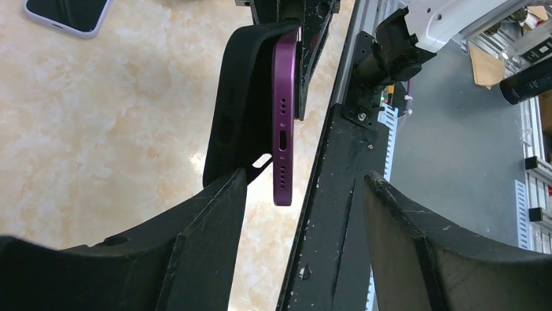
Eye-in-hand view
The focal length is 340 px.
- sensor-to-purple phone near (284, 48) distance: 12.8 centimetres
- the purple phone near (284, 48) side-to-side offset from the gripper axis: Left by 0.6 centimetres
